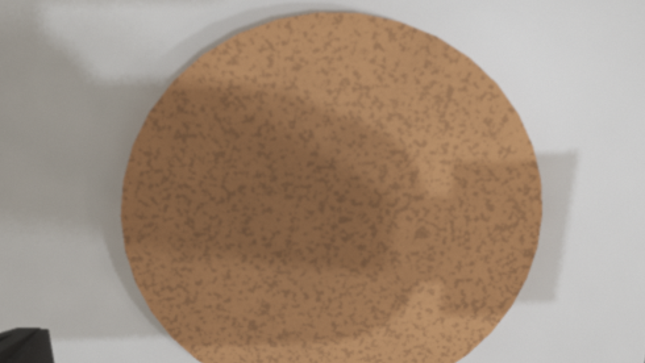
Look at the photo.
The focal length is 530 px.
sensor-to-coaster at [331, 207] distance	11.9 cm.
spatial distance the spot at pixel [542, 7] to the spot at pixel [385, 17]	3.3 cm.
the spot at pixel [24, 150] distance from viewpoint	11.8 cm.
